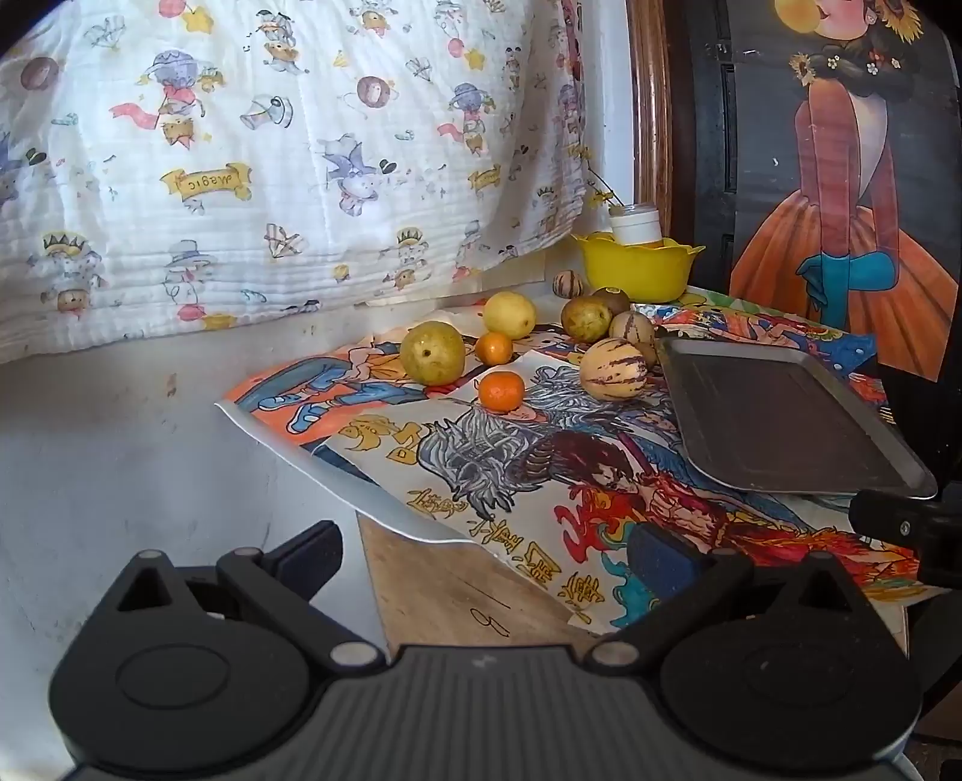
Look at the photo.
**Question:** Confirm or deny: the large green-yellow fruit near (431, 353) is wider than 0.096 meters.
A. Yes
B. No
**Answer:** B.

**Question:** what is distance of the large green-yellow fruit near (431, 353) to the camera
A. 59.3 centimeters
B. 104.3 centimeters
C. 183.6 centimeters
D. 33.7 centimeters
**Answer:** D.

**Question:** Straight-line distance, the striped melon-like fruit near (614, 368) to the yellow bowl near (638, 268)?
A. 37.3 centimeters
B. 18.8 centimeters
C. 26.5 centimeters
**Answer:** A.

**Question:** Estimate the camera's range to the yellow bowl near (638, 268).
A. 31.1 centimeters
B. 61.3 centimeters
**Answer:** B.

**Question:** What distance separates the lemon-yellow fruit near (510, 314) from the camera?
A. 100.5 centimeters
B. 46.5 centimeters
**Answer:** B.

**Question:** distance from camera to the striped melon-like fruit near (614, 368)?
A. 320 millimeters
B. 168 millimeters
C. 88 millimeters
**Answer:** A.

